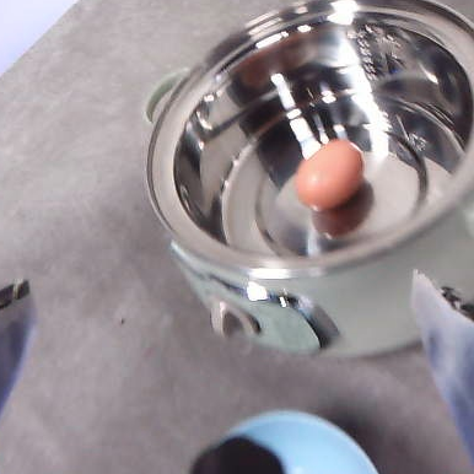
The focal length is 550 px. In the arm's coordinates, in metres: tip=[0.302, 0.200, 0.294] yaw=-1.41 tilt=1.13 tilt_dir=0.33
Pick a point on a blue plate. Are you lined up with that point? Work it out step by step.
Blue plate: pixel (316, 453)
Where the gripper would land if lowered vertically: below the picture
Error right in the picture ~ -0.028 m
Error up in the picture ~ 0.039 m
Picture right, in the arm's axes = (cos(yaw), sin(yaw)) = (cos(-1.41), sin(-1.41)) = (0.160, -0.987)
Picture up, in the arm's axes = (-sin(yaw), cos(yaw)) = (0.987, 0.160)
Move = error right * picture right + error up * picture up = -0.028 * (0.160, -0.987) + 0.039 * (0.987, 0.160) = (0.034, 0.034) m
Target = tip + move = (0.302, 0.200) + (0.034, 0.034) = (0.336, 0.234) m
Distance to move = sqrt(0.034**2 + 0.034**2) = 0.048 m
Lined up (within 0.02 m)? 0.048 >= 0.02, so no
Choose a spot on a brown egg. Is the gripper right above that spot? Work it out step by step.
Brown egg: pixel (330, 177)
Where the gripper would land if lowered vertically: below the picture
Error right in the picture ~ 0.014 m
Error up in the picture ~ 0.196 m
Picture right, in the arm's axes = (cos(yaw), sin(yaw)) = (cos(-1.41), sin(-1.41)) = (0.160, -0.987)
Picture up, in the arm's axes = (-sin(yaw), cos(yaw)) = (0.987, 0.160)
Move = error right * picture right + error up * picture up = 0.014 * (0.160, -0.987) + 0.196 * (0.987, 0.160) = (0.196, 0.018) m
Target = tip + move = (0.302, 0.200) + (0.196, 0.018) = (0.498, 0.218) m
Distance to move = sqrt(0.196**2 + 0.018**2) = 0.197 m
Lined up (within 0.02 m)? 0.197 >= 0.02, so no
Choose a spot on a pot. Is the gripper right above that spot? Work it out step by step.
Pot: pixel (387, 73)
Where the gripper would land if lowered vertically: below the picture
Error right in the picture ~ 0.068 m
Error up in the picture ~ 0.278 m
Picture right, in the arm's axes = (cos(yaw), sin(yaw)) = (cos(-1.41), sin(-1.41)) = (0.160, -0.987)
Picture up, in the arm's axes = (-sin(yaw), cos(yaw)) = (0.987, 0.160)
Move = error right * picture right + error up * picture up = 0.068 * (0.160, -0.987) + 0.278 * (0.987, 0.160) = (0.285, -0.023) m
Target = tip + move = (0.302, 0.200) + (0.285, -0.023) = (0.587, 0.177) m
Distance to move = sqrt(0.285**2 + (-0.023)**2) = 0.286 m
Lined up (within 0.02 m)? 0.286 >= 0.02, so no
